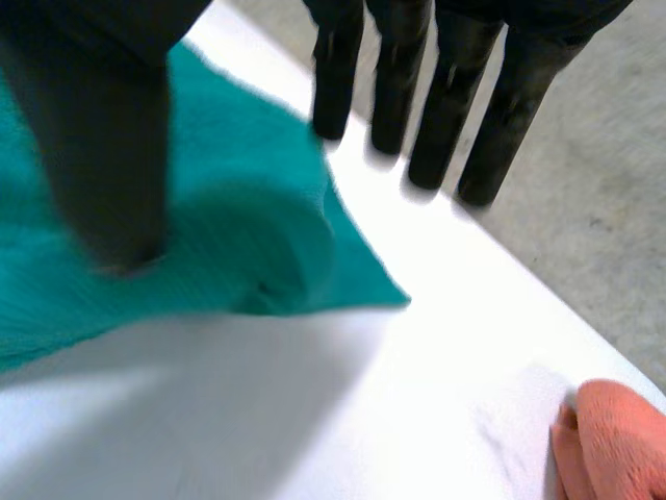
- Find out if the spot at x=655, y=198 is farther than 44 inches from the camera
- No
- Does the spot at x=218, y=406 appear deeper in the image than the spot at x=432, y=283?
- No
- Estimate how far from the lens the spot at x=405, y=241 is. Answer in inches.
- The spot at x=405, y=241 sits about 16.1 inches away.
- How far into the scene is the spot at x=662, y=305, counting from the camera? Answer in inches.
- That's 20.6 inches.
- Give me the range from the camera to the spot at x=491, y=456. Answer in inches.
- Roughly 9.9 inches.
